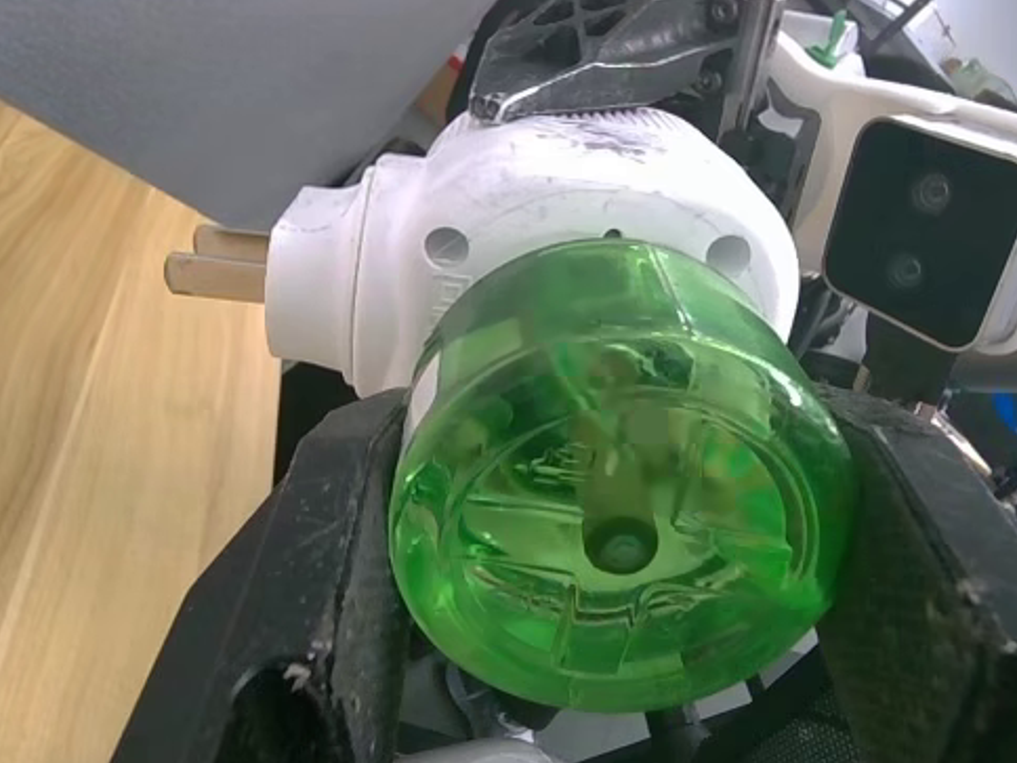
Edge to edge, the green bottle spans 40 millimeters.
